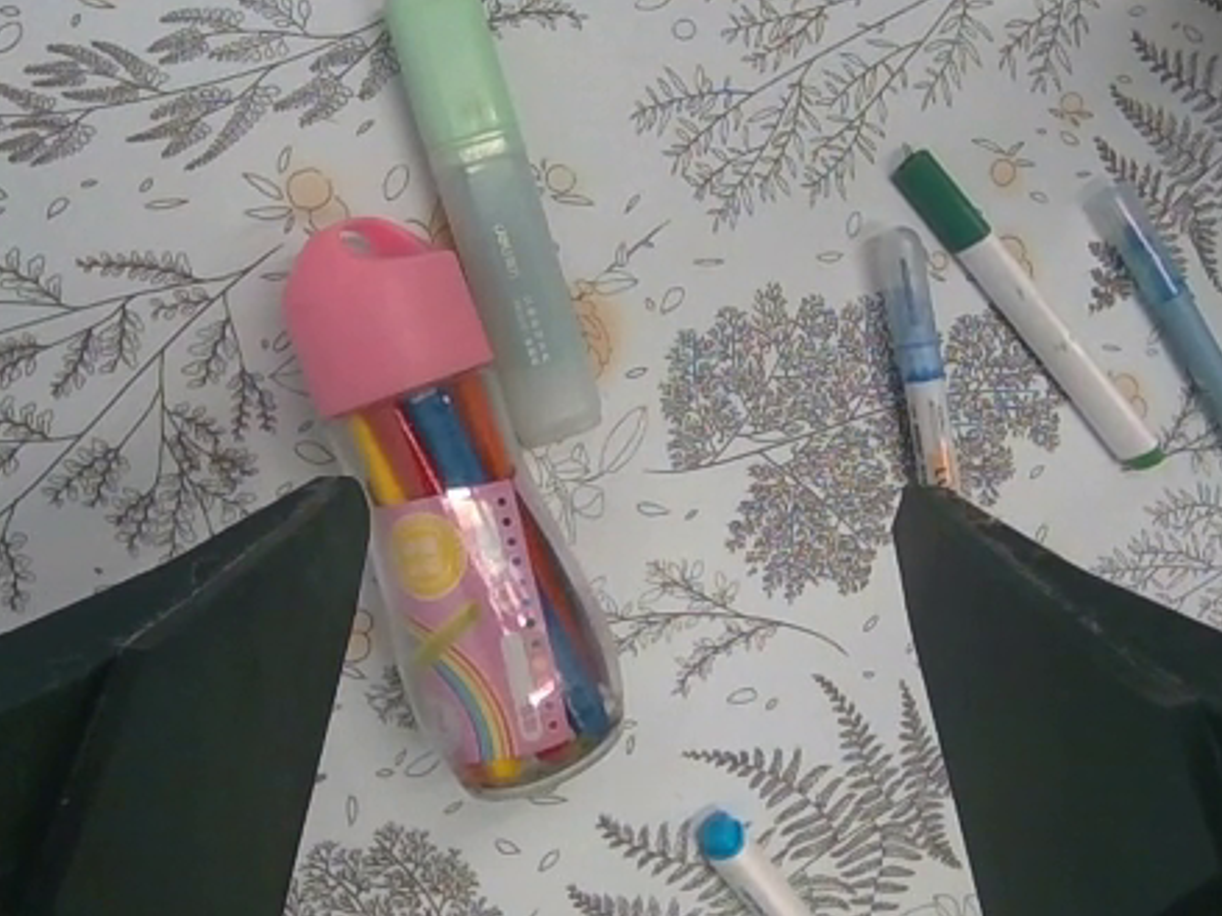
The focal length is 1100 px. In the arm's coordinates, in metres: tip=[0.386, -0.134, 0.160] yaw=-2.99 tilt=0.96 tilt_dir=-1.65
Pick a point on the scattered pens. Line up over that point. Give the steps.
Scattered pens: pixel (1028, 310)
Where the gripper would land: (493, 475)
Gap right in the picture ≈ 0.164 m
Gap up in the picture ≈ 0.045 m
Picture right, in the arm's axes = (cos(yaw), sin(yaw)) = (cos(-2.99), sin(-2.99)) = (-0.989, -0.151)
Picture up, in the arm's axes = (-sin(yaw), cos(yaw)) = (0.151, -0.989)
Move = gap right * picture right + gap up * picture up = 0.164 * (-0.989, -0.151) + 0.045 * (0.151, -0.989) = (-0.155, -0.069) m
New position = tip + move = (0.386, -0.134) + (-0.155, -0.069) = (0.231, -0.203) m
Distance to move = sqrt((-0.155)^2 + (-0.069)^2) = 0.170 m
Already lined up (within 0.02 m)? 0.170 >= 0.02, so no
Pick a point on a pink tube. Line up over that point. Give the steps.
Pink tube: pixel (452, 533)
Where the gripper would land: (493, 475)
Gap right in the picture ≈ -0.010 m
Gap up in the picture ≈ -0.013 m
Picture right, in the arm's axes = (cos(yaw), sin(yaw)) = (cos(-2.99), sin(-2.99)) = (-0.989, -0.151)
Picture up, in the arm's axes = (-sin(yaw), cos(yaw)) = (0.151, -0.989)
Move = gap right * picture right + gap up * picture up = -0.010 * (-0.989, -0.151) + (-0.013) * (0.151, -0.989) = (0.008, 0.014) m
New position = tip + move = (0.386, -0.134) + (0.008, 0.014) = (0.394, -0.120) m
Distance to move = sqrt(0.008^2 + 0.014^2) = 0.016 m
Already lined up (within 0.02 m)? 0.016 < 0.02, so yes
